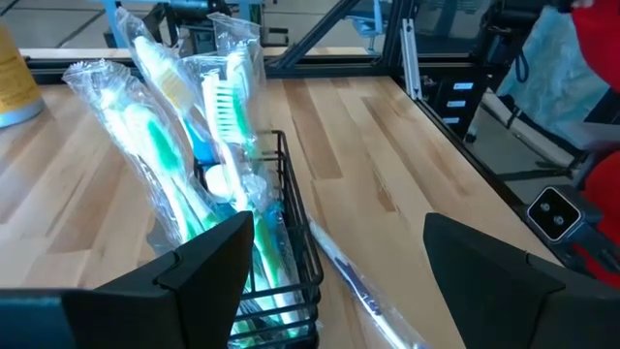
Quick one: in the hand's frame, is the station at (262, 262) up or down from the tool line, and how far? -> You'd move 0.058m down.
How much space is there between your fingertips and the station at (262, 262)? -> The fingertips are 0.096m from the station at (262, 262).
